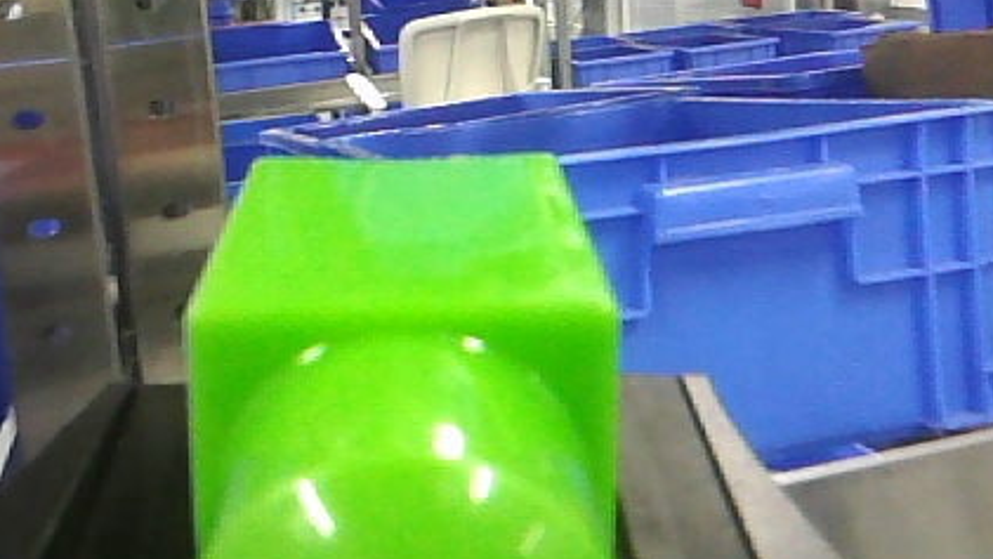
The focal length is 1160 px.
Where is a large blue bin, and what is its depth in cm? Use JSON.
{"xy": [814, 234], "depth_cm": 56.6}
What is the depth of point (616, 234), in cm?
53.9
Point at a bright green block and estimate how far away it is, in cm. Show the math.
Pixel: (395, 296)
Edge pixels: (189, 448), (616, 448)
Size in pixels = 616 − 189 = 427 px
True size ≈ 3.1 cm
Depth = focal length × true size / size in pixels = 1160 × 3.1 / 427 = 8.4 cm
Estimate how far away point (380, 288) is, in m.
0.09
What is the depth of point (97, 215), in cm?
50.4
